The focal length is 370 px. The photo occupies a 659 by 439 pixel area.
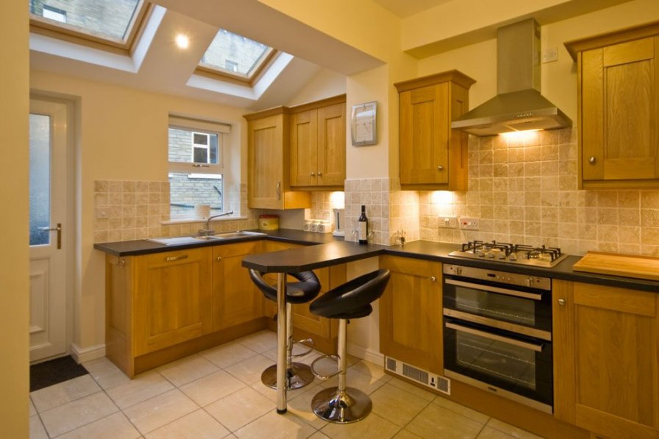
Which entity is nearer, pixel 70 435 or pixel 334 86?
pixel 70 435

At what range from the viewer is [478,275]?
2.20m

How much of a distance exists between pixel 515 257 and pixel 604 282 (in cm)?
50

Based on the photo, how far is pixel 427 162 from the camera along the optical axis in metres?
2.75

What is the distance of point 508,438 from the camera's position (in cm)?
203

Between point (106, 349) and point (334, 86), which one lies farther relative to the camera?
point (334, 86)

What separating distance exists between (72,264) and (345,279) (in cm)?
226

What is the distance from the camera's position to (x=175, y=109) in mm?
3471

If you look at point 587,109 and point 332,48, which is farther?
point 332,48

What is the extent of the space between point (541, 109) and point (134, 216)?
3.18m

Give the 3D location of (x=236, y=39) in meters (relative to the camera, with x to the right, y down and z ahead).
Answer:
(-0.87, -1.69, 3.45)

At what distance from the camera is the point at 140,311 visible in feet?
8.86

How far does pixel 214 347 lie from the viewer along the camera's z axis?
3227 millimetres

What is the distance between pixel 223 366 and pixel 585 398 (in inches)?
92.6

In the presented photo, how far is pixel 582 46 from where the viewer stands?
2049 mm

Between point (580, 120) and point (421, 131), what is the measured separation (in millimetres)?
1007

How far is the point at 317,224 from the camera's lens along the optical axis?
377 cm

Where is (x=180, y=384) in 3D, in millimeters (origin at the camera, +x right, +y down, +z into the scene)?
(-1057, 1164, 2613)

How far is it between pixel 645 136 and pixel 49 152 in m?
3.98

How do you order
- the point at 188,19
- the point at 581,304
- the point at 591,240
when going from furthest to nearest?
1. the point at 188,19
2. the point at 591,240
3. the point at 581,304

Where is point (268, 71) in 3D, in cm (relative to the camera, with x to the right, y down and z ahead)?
(-63, -152, 377)

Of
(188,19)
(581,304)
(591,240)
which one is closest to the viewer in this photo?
(581,304)

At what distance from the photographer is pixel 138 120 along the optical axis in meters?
3.24
